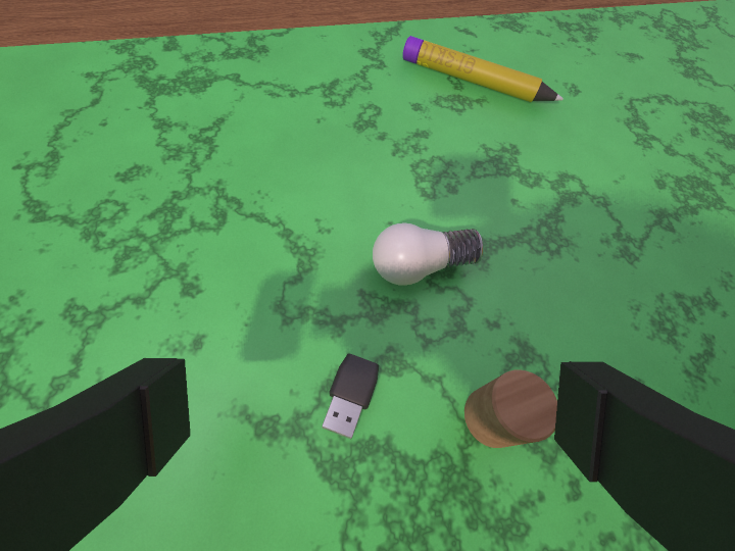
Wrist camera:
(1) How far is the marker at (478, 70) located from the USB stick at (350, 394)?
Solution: approximately 22.5 cm
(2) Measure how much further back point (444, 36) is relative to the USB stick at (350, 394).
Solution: approximately 14.3 cm
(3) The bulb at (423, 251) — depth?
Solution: approximately 15.4 cm
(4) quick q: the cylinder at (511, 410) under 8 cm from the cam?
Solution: no
